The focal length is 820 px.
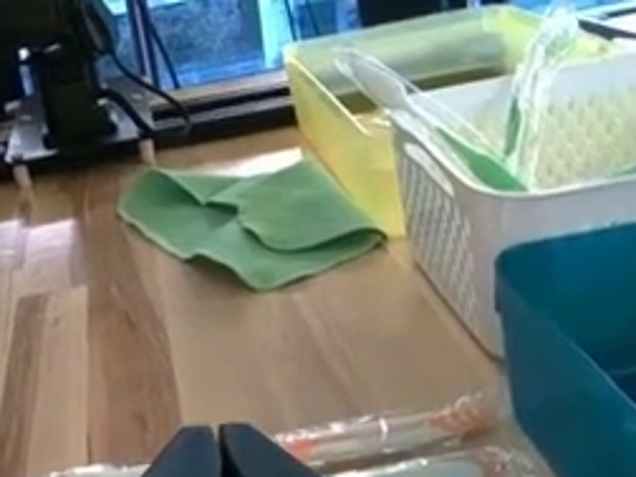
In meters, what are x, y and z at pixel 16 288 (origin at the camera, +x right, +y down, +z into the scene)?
(-0.188, 0.031, 0.486)

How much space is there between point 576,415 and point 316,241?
0.767 feet

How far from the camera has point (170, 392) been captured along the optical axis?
38.0cm

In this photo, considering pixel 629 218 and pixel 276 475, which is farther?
pixel 629 218

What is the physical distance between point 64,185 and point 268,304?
0.902 ft

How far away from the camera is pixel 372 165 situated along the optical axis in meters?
0.49

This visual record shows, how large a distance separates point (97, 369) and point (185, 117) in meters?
0.35

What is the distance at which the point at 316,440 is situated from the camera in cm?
33.6

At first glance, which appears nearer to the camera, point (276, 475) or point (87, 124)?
point (276, 475)

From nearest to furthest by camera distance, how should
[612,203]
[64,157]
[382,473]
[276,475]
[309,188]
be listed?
[276,475]
[382,473]
[612,203]
[309,188]
[64,157]

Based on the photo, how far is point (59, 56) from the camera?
2.145 ft

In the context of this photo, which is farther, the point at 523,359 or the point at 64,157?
the point at 64,157

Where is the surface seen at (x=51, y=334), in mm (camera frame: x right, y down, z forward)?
(-148, 53, 435)

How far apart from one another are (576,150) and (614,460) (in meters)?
0.25

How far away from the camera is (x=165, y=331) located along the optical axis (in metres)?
0.43

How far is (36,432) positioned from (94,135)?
36.9 centimetres

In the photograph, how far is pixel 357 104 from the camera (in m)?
0.71

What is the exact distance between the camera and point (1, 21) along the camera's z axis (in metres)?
0.62

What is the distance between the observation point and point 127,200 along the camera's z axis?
1.928ft

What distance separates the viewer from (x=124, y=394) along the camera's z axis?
0.38 metres

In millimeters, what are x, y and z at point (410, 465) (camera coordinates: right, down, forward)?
(34, 88, 323)

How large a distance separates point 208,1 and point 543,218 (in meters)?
3.56

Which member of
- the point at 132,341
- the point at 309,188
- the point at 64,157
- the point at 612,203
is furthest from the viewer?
the point at 64,157
